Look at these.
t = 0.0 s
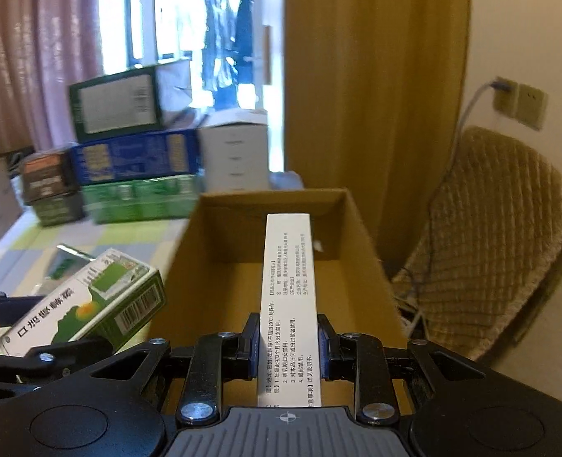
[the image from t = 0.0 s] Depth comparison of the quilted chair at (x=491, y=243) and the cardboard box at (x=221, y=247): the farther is the quilted chair.
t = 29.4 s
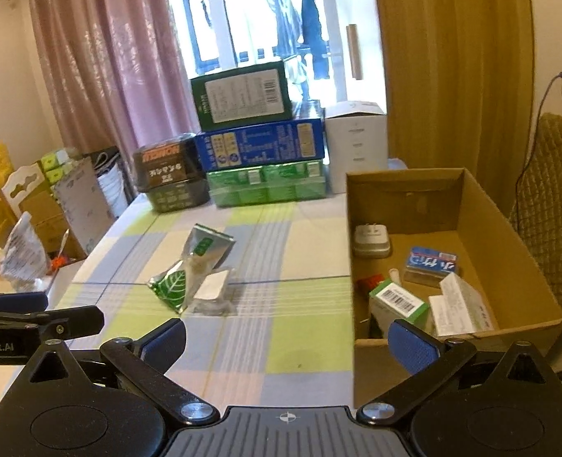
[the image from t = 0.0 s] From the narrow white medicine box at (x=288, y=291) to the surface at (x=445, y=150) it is 84.6 centimeters.
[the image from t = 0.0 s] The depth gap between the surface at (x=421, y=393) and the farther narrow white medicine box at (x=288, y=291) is 6.3 centimeters.
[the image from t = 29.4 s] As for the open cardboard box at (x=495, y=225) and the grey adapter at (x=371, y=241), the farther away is the grey adapter.
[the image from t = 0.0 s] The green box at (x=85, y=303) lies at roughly 15.0 centimeters from the camera.
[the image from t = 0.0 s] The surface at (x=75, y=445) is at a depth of 3.7 centimeters.
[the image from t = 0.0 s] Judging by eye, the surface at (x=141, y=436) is 4.3 centimeters from the camera.
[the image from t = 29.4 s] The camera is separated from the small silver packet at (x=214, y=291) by 44.6 centimeters.
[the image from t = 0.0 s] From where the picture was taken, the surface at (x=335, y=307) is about 41.0 centimeters away.
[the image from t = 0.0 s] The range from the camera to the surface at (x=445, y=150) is 78.6 centimeters.
